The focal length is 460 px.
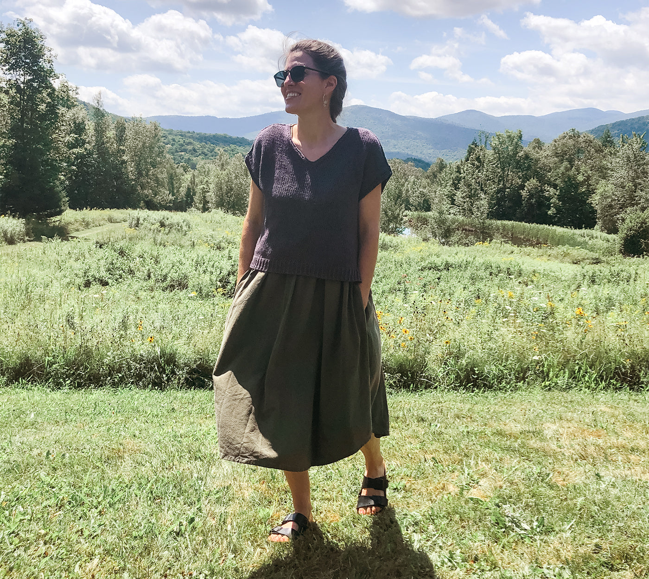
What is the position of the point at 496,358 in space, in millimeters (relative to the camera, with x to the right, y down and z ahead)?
(2011, 804, 5359)

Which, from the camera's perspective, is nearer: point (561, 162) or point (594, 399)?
point (594, 399)

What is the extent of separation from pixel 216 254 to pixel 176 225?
844 cm

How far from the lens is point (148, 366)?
17.6 ft

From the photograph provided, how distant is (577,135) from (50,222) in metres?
54.1

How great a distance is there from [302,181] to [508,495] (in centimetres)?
205

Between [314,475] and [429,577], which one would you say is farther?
[314,475]

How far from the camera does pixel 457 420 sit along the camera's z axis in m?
3.90

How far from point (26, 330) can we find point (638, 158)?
38.7m

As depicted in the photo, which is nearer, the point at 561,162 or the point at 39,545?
the point at 39,545

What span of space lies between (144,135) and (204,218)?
30903 millimetres

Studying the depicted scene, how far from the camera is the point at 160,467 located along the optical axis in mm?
2941

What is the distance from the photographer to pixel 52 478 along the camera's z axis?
2721mm

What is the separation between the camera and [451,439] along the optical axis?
343 centimetres

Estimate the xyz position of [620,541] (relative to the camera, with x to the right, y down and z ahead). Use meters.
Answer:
(1.37, 1.17, 2.13)

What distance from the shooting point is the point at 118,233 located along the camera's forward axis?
17656 mm

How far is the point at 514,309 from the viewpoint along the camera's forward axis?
254 inches

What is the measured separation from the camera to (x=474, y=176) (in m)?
51.9

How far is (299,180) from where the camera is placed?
209 centimetres

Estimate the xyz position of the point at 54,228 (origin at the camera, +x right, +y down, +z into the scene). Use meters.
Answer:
(-13.01, -2.97, 22.16)

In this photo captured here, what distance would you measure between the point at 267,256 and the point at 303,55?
93 cm

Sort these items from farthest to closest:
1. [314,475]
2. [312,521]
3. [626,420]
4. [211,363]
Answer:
1. [211,363]
2. [626,420]
3. [314,475]
4. [312,521]

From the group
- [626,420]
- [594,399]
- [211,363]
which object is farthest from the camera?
[211,363]
